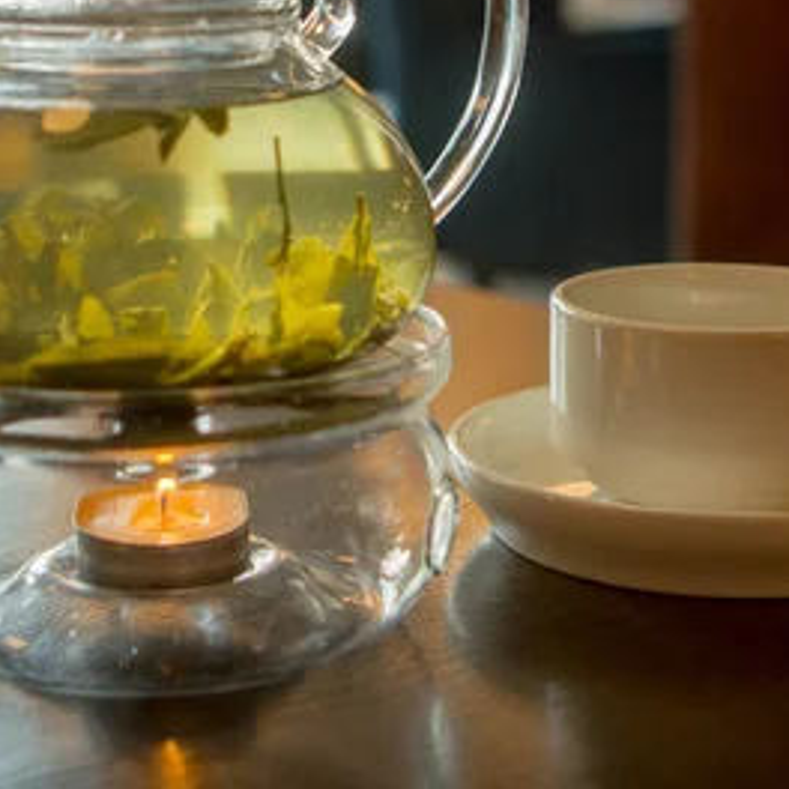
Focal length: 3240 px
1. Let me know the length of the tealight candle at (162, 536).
about 4 centimeters
